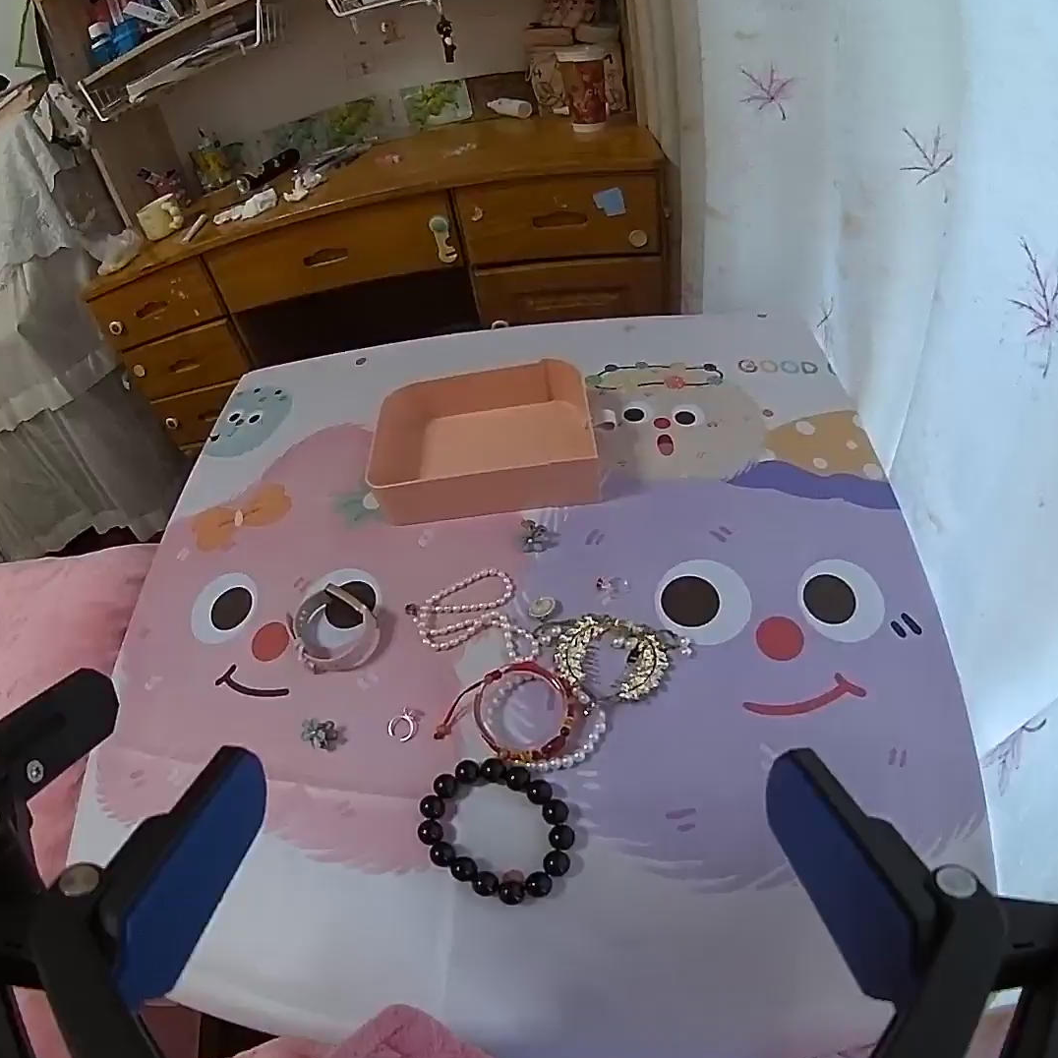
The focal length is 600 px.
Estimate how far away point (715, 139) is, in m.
0.478
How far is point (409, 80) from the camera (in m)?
1.032
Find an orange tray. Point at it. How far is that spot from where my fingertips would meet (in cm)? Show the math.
Where the fingertips would meet: pixel (521, 743), depth ≈ 12.9 cm
Orange tray: pixel (478, 442), depth ≈ 51.6 cm
Forward = object depth - fingertip depth = 51.6 - 12.9 = 38.7 cm
Right of the fingertips ≈ -3.5 cm
Down from the fingertips ≈ -15.4 cm
Total distance = sqrt(forward^2 + right^2 + down^2) = sqrt(38.7^2 + (-3.5)^2 + (-15.4)^2) = 41.8 cm
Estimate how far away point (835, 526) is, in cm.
41.3
